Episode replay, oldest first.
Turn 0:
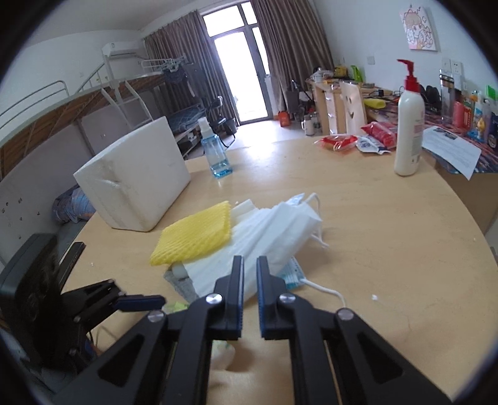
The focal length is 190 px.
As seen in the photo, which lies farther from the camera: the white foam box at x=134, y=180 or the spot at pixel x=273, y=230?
the white foam box at x=134, y=180

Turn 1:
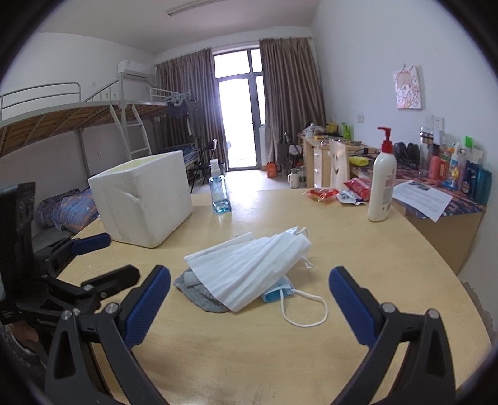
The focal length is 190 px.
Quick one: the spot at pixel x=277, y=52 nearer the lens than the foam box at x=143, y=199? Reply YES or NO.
NO

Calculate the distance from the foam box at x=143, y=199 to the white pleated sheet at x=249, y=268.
0.23 metres

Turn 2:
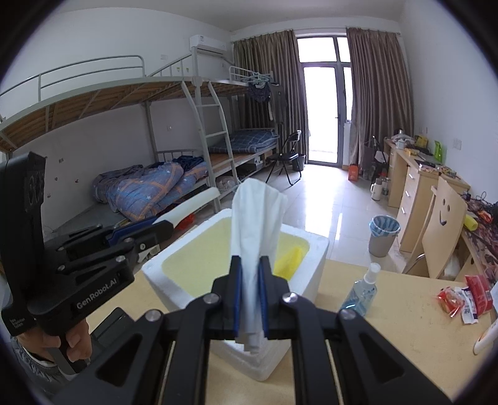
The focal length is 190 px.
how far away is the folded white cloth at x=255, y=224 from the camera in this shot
0.13 metres

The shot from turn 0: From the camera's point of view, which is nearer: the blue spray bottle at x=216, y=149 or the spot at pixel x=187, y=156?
the blue spray bottle at x=216, y=149

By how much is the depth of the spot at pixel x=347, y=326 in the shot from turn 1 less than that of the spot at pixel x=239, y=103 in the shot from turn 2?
3.31 metres

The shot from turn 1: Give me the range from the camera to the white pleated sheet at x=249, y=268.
0.21 metres

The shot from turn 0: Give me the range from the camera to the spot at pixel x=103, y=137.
2.05 metres

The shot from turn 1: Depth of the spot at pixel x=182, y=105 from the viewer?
2.51 metres

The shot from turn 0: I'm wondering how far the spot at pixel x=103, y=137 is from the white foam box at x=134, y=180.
2.86 metres

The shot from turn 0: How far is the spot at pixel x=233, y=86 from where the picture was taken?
3.09 metres

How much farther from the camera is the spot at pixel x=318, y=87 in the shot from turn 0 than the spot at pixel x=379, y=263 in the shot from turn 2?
0.59 metres

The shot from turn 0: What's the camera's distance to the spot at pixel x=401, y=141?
0.22 metres

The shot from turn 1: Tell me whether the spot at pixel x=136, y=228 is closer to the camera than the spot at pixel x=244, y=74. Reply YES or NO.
YES

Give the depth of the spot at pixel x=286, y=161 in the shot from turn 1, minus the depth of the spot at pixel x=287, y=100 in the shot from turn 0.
0.48 metres

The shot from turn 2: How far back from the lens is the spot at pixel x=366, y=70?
2.02 metres

